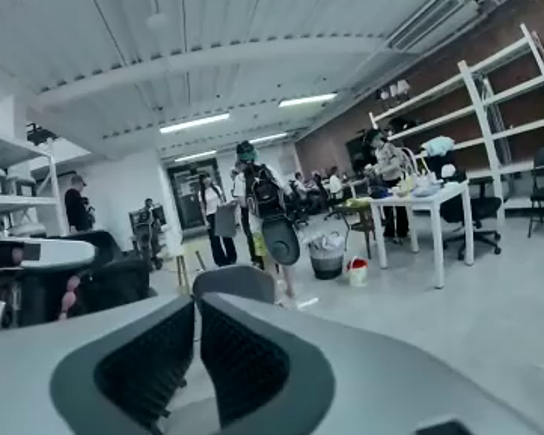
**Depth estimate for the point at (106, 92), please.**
2.19m

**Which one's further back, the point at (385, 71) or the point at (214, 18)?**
The point at (385, 71)

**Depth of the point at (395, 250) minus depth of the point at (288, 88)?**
-1.25m

